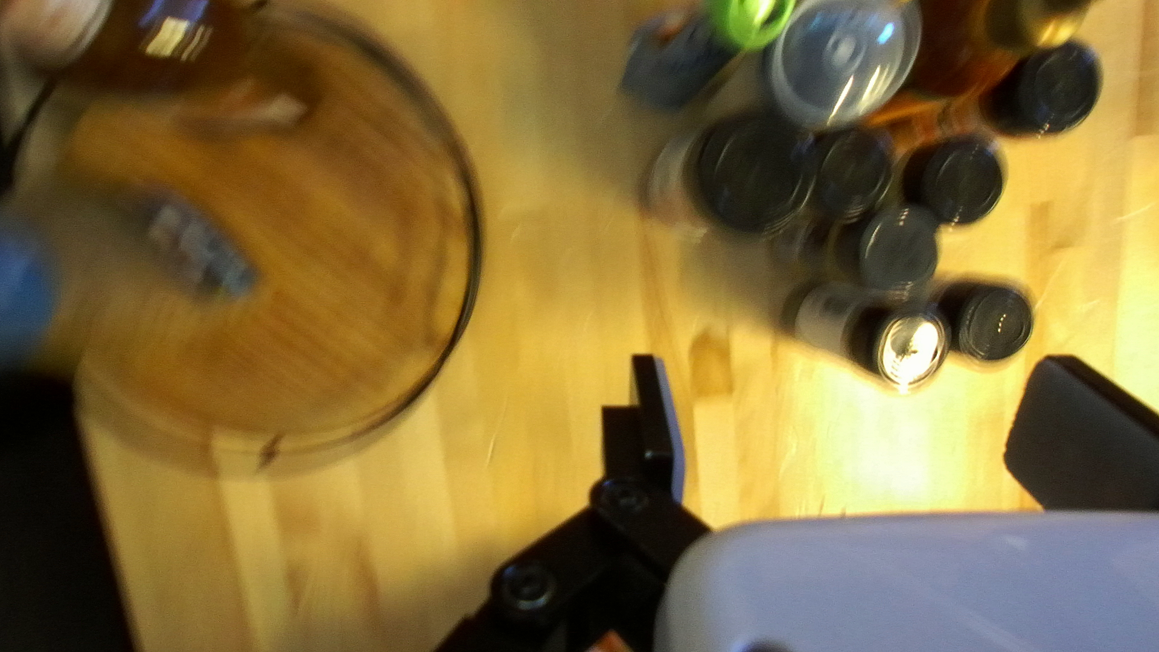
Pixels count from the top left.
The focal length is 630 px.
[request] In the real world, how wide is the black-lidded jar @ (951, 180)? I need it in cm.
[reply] 4.7 centimetres
